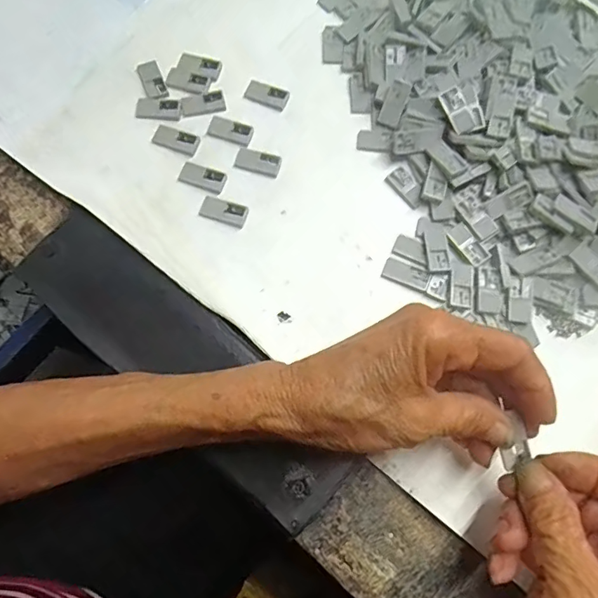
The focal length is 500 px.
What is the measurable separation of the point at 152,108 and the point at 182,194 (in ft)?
0.21

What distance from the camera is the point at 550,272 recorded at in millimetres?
298

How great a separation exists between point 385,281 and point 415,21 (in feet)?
0.59

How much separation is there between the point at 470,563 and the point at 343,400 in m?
0.14

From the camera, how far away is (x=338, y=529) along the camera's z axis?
0.860 ft

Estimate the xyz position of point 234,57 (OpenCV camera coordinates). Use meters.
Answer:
(-0.044, -0.164, 0.337)

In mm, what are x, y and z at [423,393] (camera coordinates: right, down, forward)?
(52, 40, 208)

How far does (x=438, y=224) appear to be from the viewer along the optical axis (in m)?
0.31

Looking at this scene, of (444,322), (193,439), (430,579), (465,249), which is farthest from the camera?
(465,249)

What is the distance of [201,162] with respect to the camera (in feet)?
1.02

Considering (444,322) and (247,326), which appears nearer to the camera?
(444,322)

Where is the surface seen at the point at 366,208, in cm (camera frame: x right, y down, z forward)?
(4.3, -5.7, 31.3)

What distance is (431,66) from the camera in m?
0.33

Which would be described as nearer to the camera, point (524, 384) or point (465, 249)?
point (524, 384)

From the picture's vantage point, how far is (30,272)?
282mm

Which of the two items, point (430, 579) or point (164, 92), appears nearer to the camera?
point (430, 579)

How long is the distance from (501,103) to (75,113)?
0.900 feet

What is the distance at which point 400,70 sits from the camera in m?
0.33

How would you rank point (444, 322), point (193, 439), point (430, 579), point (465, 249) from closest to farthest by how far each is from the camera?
1. point (444, 322)
2. point (193, 439)
3. point (430, 579)
4. point (465, 249)

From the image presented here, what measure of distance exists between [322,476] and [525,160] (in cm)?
22.2

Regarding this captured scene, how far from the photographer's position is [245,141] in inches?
12.56

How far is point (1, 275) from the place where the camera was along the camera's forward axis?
445 mm

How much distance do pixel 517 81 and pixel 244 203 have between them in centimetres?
19.2
